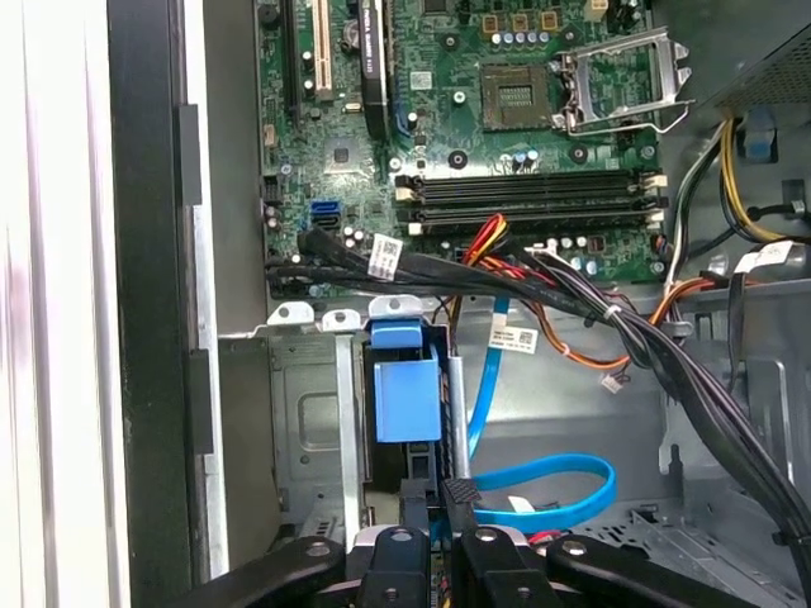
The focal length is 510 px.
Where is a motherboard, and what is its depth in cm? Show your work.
Pixel: (418, 117)
Endpoints: (261, 141), (657, 141)
Apparent size = 657 - 261 = 396 px
Actual size: about 24.2 cm
Depth = focal length * actual size / apparent size = 510 * 24.2 / 396 = 31.2 cm
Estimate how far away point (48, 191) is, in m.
0.32
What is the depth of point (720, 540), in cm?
27.4
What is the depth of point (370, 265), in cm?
23.6
